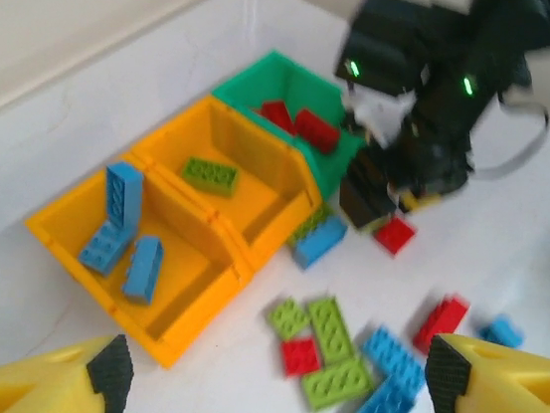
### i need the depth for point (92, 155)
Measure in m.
0.491 metres.

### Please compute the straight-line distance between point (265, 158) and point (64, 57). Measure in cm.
36.6 centimetres.

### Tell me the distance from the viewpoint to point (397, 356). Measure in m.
0.372 metres.

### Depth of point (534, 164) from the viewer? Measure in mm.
557 millimetres.

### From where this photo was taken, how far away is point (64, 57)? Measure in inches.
22.6 inches.

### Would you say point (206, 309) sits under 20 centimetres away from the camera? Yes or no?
No.

